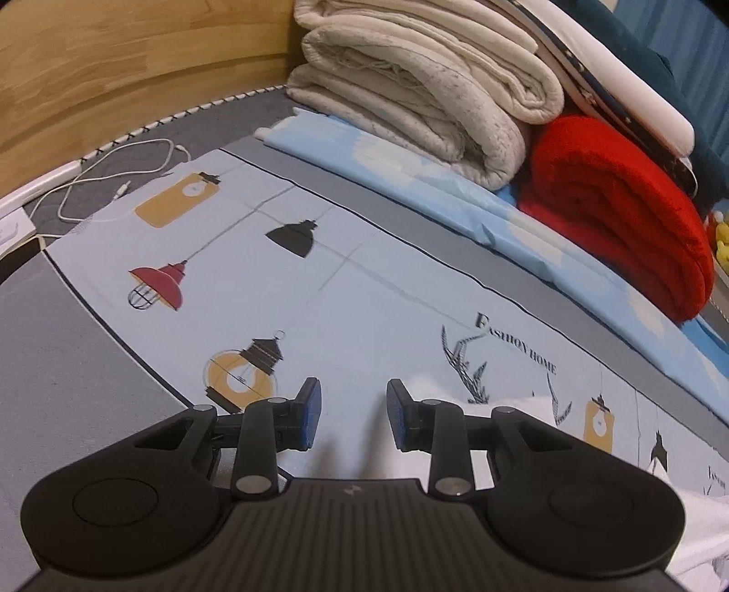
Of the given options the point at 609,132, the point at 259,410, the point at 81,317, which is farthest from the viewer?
the point at 609,132

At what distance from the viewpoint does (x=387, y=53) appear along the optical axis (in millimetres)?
500

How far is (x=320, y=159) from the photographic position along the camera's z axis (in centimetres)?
51.0

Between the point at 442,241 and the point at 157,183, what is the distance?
41.4 cm

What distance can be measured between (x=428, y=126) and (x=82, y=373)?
2.158ft

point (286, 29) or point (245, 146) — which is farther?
point (286, 29)

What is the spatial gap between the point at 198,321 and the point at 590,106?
781 mm

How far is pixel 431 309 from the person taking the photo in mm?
372

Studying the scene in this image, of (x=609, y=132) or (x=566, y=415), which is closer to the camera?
(x=566, y=415)

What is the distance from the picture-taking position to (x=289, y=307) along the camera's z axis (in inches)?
12.89

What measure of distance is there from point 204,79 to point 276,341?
580 millimetres

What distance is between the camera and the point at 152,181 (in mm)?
393

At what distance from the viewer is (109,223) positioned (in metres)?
0.328

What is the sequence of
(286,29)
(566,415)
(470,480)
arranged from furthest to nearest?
(286,29) > (566,415) > (470,480)

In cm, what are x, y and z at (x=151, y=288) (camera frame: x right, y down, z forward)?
(-20.5, -1.7, 29.6)

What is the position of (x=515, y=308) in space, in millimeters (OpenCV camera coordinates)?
(212, 5, 415)

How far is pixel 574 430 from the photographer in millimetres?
311

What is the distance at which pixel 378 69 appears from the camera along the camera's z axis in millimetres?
547

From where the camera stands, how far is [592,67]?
1.385 feet

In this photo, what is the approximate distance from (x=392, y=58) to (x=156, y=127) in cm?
45.5

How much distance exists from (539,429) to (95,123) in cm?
66.0

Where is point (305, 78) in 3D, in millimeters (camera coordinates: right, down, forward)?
(-113, -510, 634)

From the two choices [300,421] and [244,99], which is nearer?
[300,421]
